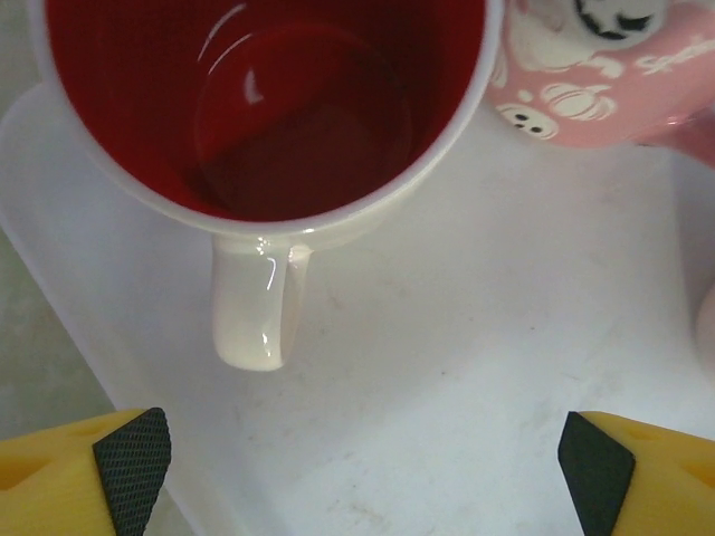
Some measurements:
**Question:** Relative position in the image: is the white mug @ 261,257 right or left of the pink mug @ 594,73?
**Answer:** left

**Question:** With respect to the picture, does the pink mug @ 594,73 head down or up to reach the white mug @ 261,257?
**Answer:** down

